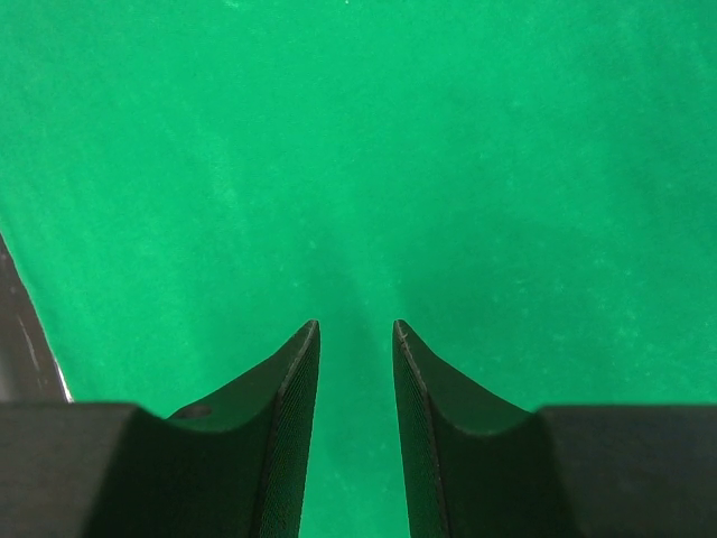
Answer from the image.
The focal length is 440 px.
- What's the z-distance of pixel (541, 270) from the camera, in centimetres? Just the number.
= 19.1
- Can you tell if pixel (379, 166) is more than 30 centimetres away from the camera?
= no
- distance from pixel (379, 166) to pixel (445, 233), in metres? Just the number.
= 0.045
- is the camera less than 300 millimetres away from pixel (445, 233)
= yes
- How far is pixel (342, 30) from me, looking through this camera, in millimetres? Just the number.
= 210
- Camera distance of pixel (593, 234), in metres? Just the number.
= 0.184
